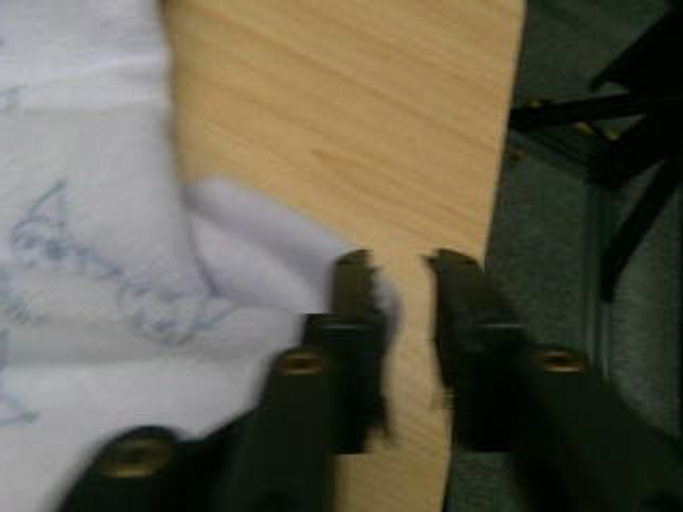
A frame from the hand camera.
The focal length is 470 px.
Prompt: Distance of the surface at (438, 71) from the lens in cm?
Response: 23.5

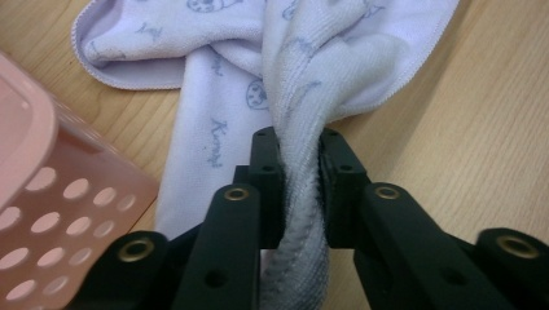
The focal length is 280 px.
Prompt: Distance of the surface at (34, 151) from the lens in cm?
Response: 7.5

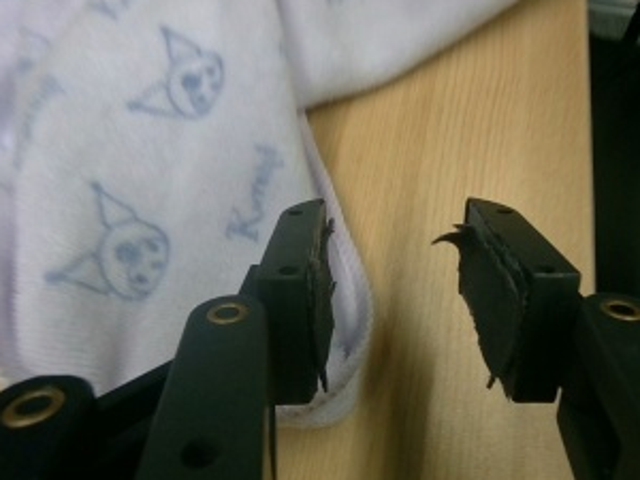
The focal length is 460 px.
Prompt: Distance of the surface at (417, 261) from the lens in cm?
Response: 13.7

